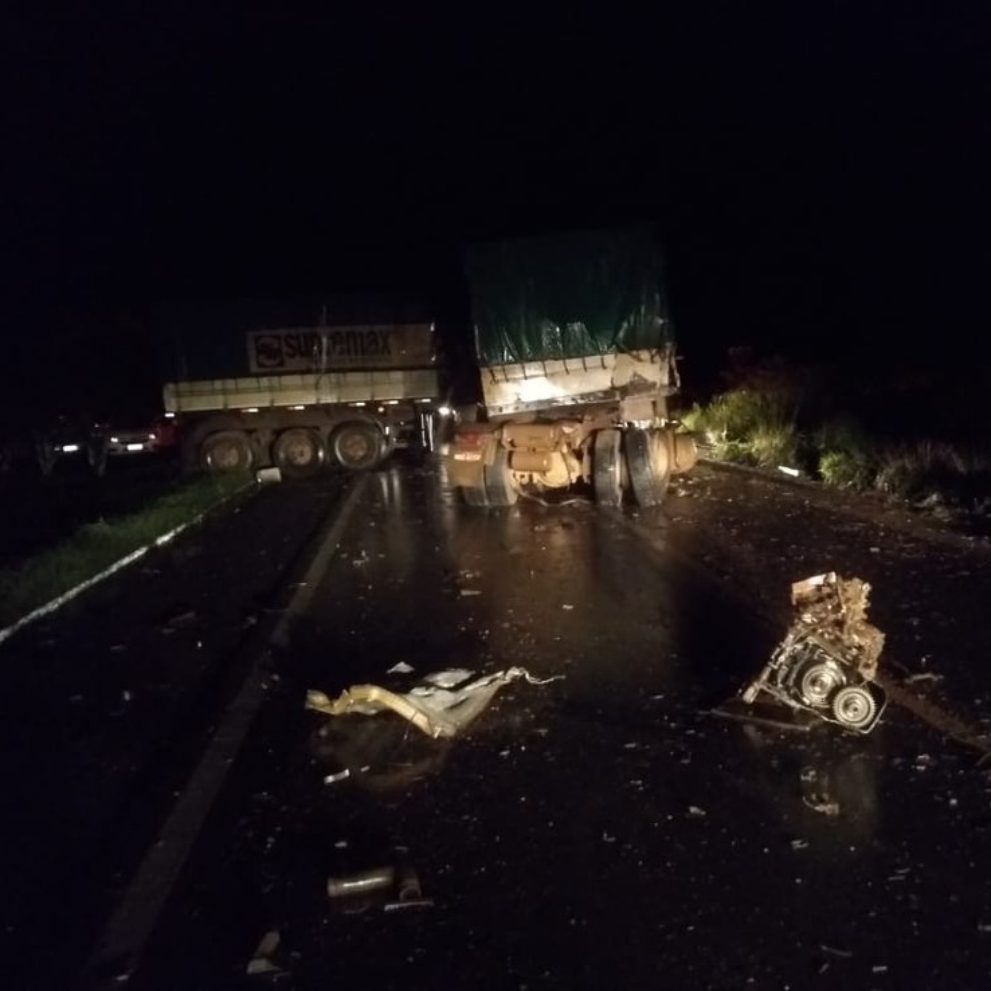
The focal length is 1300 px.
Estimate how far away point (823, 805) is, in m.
6.15
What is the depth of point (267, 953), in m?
4.90
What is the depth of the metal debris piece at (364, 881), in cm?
550.0
